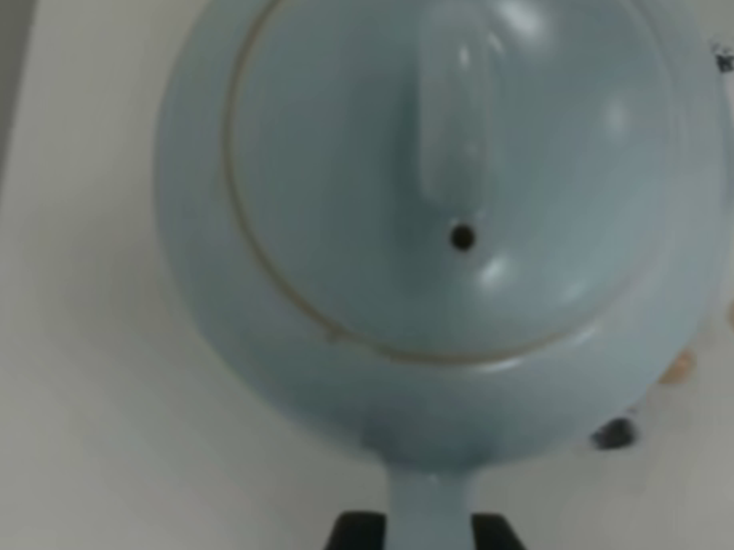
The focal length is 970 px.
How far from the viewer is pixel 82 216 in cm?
28.5

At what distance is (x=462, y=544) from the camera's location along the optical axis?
0.330 feet

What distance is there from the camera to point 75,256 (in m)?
0.286

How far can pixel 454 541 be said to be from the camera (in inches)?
3.92

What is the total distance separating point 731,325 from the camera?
0.212 m

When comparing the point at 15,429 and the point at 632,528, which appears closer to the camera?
the point at 632,528

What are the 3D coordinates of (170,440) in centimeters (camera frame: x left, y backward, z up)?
(5.5, -27.3, -4.6)

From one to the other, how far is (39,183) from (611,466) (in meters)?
0.182

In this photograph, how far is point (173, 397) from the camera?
10.73 inches

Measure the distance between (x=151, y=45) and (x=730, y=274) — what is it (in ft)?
0.545

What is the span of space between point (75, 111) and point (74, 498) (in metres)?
0.112

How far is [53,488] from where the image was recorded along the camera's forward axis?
290 mm

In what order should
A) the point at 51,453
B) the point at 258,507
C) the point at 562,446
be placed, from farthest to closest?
1. the point at 51,453
2. the point at 258,507
3. the point at 562,446

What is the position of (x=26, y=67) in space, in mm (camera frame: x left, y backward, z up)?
(100, -294, 61)

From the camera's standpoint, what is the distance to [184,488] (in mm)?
271

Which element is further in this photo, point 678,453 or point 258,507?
point 258,507

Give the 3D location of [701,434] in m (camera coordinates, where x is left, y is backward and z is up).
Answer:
(-0.075, -0.214, -0.036)

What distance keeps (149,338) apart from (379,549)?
0.182 meters

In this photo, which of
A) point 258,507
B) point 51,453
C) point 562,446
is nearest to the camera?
point 562,446

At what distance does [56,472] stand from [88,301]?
5.2 centimetres

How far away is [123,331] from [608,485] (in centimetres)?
14.1

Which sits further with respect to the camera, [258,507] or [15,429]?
[15,429]

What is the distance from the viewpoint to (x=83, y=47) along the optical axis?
0.285m
